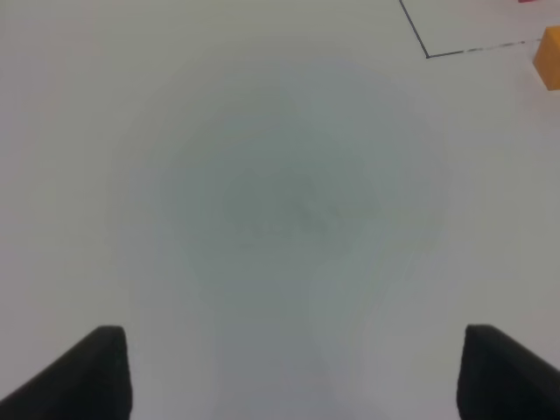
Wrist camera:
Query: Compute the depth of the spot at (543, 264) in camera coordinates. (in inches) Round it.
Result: I'd say 15in.
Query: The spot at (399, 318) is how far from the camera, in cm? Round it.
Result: It's about 37cm away.
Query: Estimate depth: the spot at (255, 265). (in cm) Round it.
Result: Around 40cm.
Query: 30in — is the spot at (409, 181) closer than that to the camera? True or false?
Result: True
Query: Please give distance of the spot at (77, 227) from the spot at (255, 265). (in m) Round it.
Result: Approximately 0.15m.
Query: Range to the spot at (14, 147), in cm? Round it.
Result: 49cm.
